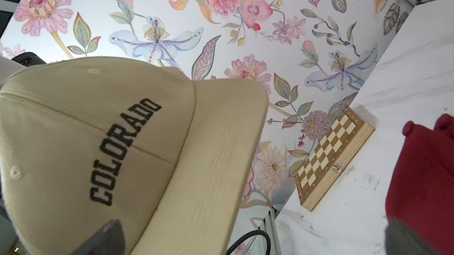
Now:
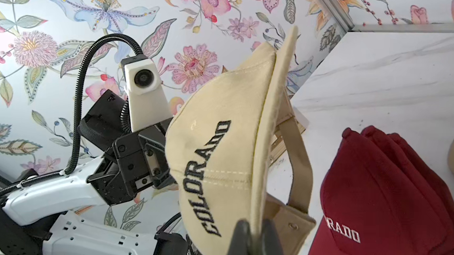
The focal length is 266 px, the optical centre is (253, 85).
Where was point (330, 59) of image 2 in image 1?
[397, 43]
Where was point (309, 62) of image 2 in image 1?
[373, 51]
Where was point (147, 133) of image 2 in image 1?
moved
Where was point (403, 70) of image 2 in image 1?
out of view
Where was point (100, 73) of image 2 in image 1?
hidden
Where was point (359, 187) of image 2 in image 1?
[437, 201]
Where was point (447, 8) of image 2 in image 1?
out of view
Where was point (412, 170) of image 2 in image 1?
out of view
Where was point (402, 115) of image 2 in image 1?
out of view
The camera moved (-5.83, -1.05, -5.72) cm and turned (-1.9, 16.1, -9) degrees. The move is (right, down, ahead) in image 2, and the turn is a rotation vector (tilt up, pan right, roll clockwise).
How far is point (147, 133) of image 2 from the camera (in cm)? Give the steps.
Match in image 1: it moved, so can't triangulate
Depth ≈ 29.5 cm
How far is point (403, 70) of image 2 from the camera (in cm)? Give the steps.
Match in image 1: out of view, so can't triangulate
Depth ≈ 59.0 cm
